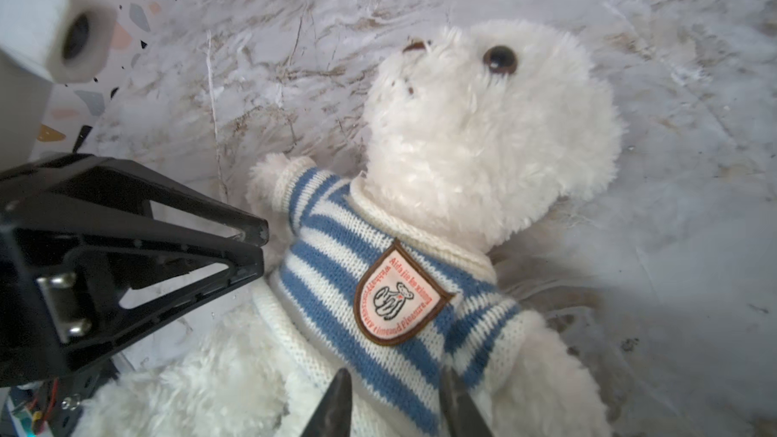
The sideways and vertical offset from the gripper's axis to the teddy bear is 4.4 centimetres to the right and 6.7 centimetres up.
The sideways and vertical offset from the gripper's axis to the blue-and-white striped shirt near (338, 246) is 2.6 centimetres to the left and 1.3 centimetres up.
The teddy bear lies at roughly 12.7 centimetres from the camera.
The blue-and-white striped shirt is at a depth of 13.9 centimetres.
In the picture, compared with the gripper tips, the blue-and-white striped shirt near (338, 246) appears higher.
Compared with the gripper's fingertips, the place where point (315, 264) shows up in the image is higher.
